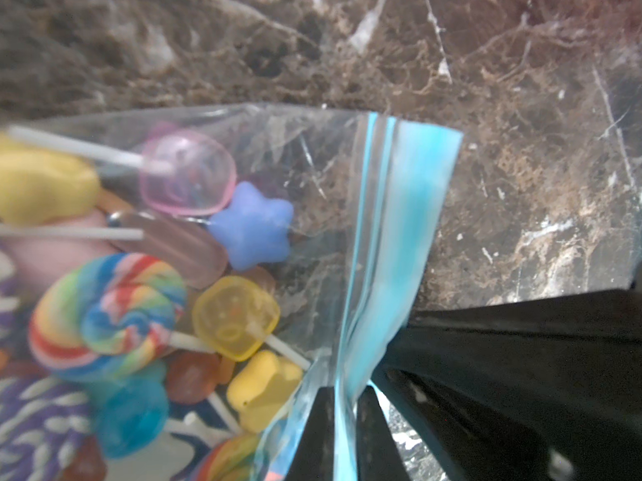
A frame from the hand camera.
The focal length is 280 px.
TCP approach distance the ziploc bag @ x=211, y=202 (mm) ... 11
the ziploc bag @ x=211, y=202 alignment move from the tool axis (mm) ... left by 36; up by 63
